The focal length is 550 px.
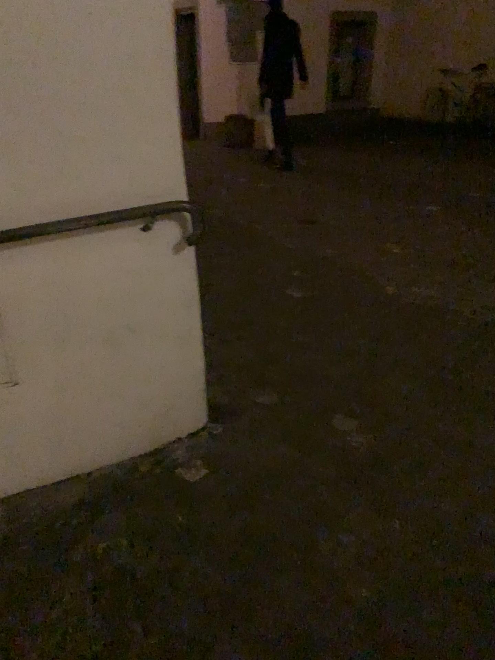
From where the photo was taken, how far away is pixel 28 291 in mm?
1607

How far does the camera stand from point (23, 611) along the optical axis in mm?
1469

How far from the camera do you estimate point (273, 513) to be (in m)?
1.69

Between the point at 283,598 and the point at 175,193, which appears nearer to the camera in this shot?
the point at 283,598

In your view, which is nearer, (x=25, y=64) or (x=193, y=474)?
(x=25, y=64)

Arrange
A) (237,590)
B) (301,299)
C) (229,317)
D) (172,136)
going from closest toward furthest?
(237,590) → (172,136) → (229,317) → (301,299)

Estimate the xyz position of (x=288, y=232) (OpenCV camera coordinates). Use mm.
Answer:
(336, -722, 4352)

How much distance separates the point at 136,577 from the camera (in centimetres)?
153

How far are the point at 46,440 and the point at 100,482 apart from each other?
0.76 ft

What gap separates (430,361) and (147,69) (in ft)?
5.63

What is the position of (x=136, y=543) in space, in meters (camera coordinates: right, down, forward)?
(-0.33, 0.66, 1.63)

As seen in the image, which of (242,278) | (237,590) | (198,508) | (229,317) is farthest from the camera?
(242,278)

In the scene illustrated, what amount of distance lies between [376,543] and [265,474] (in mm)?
430

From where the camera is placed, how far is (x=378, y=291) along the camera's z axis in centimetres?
325

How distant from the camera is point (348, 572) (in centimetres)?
149

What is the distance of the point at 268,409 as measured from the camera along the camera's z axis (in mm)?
2160

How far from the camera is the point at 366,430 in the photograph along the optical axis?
6.64 ft

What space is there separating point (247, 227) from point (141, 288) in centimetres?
286

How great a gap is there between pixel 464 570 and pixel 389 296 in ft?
6.26

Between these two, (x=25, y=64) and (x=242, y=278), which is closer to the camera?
(x=25, y=64)

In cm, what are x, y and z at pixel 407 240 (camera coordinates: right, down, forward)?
(122, -63, 414)

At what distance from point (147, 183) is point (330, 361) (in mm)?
1250

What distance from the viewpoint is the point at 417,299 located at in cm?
314
